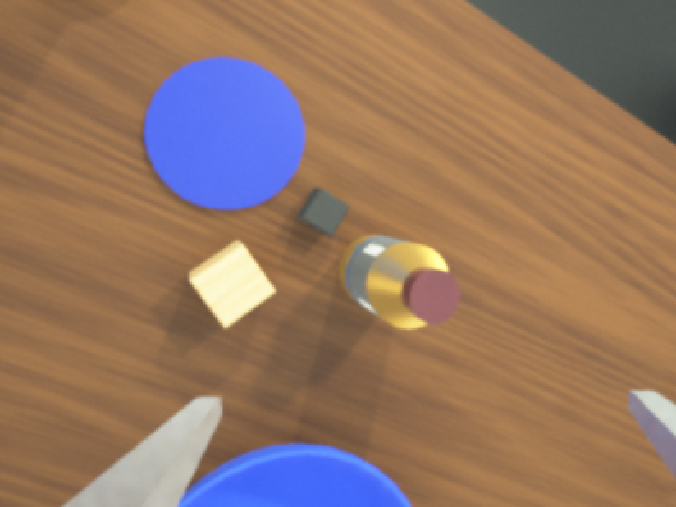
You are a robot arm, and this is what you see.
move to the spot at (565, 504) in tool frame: right 13.5cm / down 25.8cm / forward 28.6cm
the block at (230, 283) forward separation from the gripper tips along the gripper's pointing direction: 19.2cm
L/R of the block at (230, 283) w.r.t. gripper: left
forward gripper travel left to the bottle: 17.1cm
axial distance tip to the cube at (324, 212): 23.1cm
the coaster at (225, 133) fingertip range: 27.0cm
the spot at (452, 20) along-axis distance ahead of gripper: 31.4cm
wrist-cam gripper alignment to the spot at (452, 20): right 3.8cm / up 13.8cm
